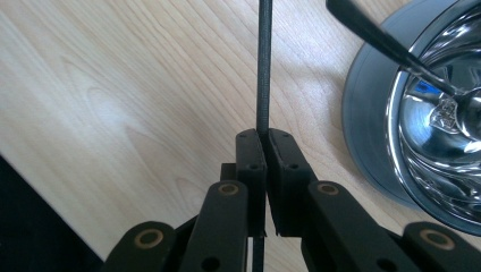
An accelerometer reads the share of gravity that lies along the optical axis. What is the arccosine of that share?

approximately 10 deg

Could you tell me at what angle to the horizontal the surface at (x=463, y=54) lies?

approximately 27 deg

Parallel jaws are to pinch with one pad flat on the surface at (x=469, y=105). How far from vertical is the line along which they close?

approximately 31 deg

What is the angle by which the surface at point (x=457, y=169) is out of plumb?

approximately 54 deg

